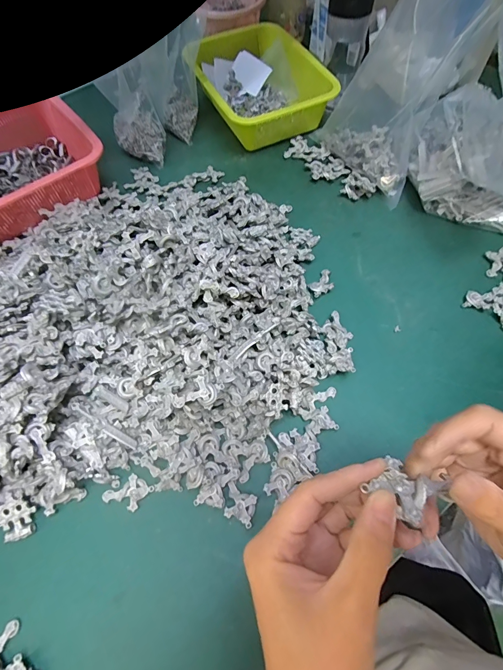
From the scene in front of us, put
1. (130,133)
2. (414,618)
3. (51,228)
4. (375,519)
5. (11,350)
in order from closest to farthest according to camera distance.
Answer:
1. (375,519)
2. (11,350)
3. (414,618)
4. (51,228)
5. (130,133)

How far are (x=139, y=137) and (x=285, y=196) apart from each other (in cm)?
27.2

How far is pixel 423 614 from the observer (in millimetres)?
404

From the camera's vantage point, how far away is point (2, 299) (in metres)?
0.376

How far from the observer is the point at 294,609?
0.155 m

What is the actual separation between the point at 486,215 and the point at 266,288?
0.348m

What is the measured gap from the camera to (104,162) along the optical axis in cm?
61.0

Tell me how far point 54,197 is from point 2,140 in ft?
0.537

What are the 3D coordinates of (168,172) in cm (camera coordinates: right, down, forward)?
(-14.1, -27.5, 59.9)

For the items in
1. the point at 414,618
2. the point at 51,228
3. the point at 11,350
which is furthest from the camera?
the point at 51,228

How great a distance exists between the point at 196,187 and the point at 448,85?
51.9cm

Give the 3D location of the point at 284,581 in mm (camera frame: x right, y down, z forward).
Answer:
(15, 112, 161)

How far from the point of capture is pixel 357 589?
5.90 inches

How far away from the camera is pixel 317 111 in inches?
24.02

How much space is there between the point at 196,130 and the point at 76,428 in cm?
54.7

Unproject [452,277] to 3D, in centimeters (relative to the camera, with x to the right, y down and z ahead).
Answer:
(26.6, -7.6, 46.9)

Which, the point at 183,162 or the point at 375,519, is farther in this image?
the point at 183,162

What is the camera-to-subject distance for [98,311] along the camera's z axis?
0.388 metres

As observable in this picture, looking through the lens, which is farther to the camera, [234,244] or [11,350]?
[234,244]

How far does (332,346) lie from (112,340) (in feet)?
0.821

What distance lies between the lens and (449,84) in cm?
66.3

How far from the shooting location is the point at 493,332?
1.396ft

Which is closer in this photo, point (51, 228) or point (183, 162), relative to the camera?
point (51, 228)
